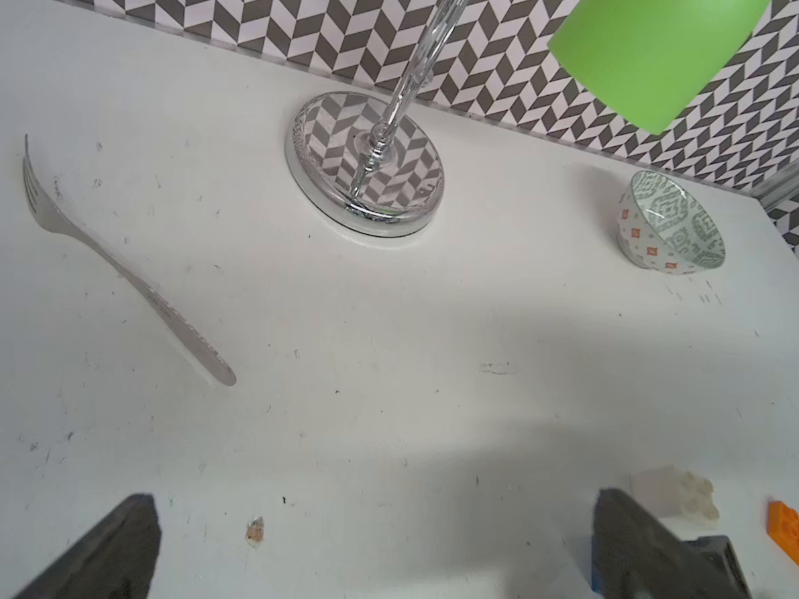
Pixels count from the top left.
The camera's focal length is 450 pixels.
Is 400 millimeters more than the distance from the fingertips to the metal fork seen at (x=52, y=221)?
yes
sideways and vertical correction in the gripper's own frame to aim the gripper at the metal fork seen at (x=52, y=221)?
178 millimeters to the left, 24 millimeters down
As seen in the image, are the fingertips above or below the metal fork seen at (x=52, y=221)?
below
